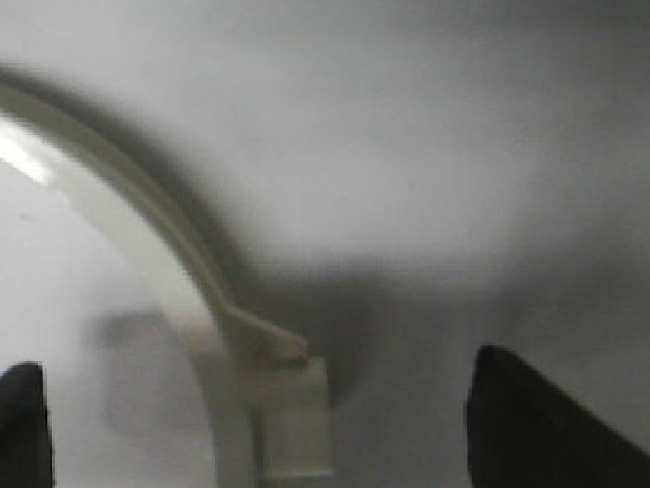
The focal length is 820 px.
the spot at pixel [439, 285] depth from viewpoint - 0.142 m.
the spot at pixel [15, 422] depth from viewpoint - 0.096 m.
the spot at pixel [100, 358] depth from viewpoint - 0.141 m.
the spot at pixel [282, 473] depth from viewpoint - 0.131 m.
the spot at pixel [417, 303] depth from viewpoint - 0.143 m.
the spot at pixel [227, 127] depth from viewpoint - 0.134 m.
